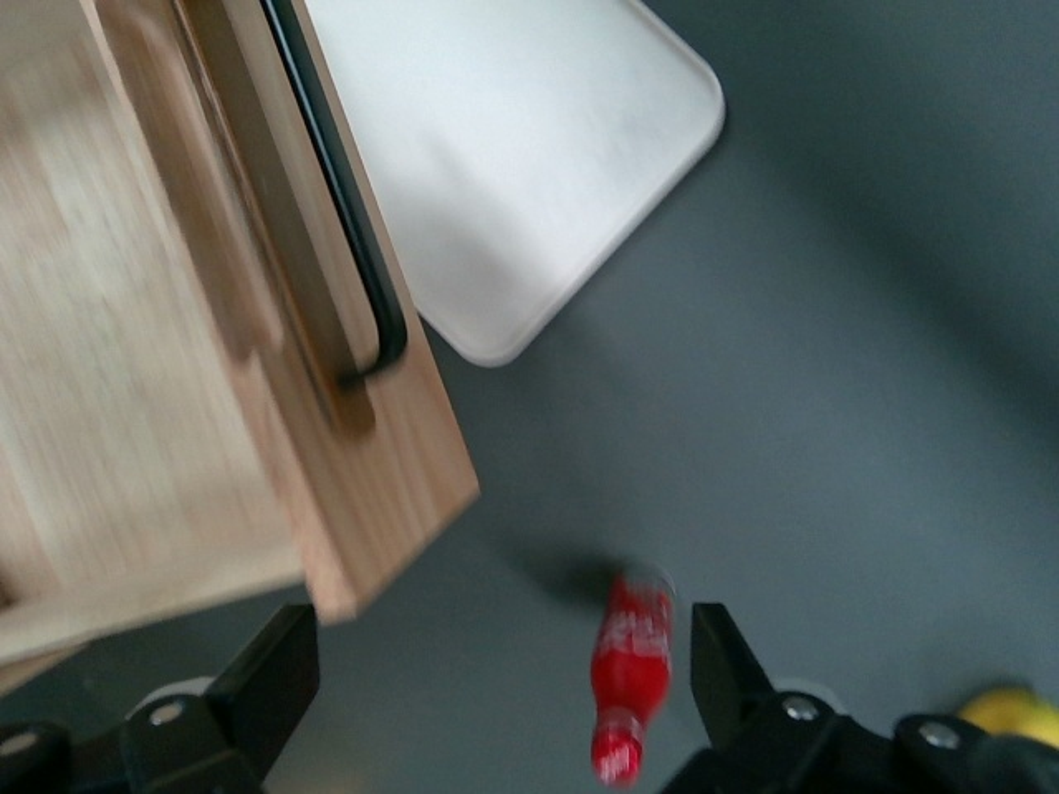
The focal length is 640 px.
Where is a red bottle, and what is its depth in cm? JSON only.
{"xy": [631, 660], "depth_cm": 40.0}
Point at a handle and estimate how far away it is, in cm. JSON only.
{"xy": [373, 282], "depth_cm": 18.3}
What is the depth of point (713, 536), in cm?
50.0
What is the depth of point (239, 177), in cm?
17.5
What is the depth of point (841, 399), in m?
0.46
